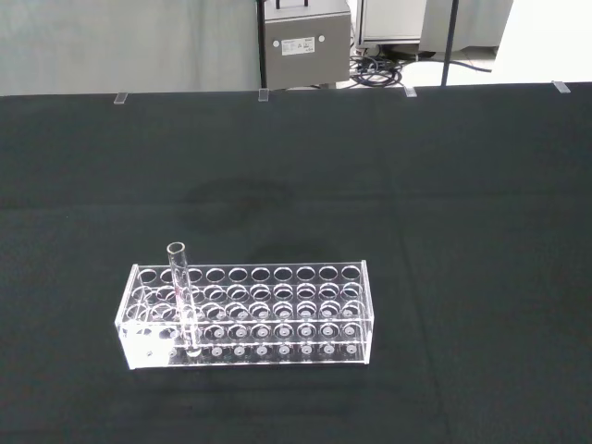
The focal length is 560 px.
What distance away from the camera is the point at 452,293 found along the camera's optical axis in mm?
666

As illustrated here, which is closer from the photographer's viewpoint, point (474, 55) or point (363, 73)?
point (474, 55)

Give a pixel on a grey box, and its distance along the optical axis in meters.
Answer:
(305, 42), 2.068 meters

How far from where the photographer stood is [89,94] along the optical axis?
1.05 meters

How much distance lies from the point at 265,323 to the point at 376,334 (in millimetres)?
127

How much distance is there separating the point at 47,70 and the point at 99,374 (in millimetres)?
1019

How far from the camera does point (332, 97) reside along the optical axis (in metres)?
1.04

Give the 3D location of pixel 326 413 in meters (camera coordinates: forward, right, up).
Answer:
(0.550, 0.027, -0.185)

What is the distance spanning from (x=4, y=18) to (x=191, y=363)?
1.05m

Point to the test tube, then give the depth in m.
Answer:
(183, 297), 0.550 m

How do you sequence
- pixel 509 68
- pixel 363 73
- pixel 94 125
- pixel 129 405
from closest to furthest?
pixel 129 405 < pixel 94 125 < pixel 509 68 < pixel 363 73

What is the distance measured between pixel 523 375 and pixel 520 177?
35.7 cm

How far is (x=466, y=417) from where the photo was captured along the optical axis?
54.6 cm

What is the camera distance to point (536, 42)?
1.63 m

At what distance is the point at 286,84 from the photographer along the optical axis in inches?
84.20

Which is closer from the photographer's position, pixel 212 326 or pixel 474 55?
pixel 212 326

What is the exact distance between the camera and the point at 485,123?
957 millimetres

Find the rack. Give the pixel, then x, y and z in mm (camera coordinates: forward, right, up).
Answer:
(268, 316), at (592, -31, -99)

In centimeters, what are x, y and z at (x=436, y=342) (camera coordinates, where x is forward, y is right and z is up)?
(61.3, 14.8, -13.0)

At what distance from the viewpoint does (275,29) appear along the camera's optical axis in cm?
198.9
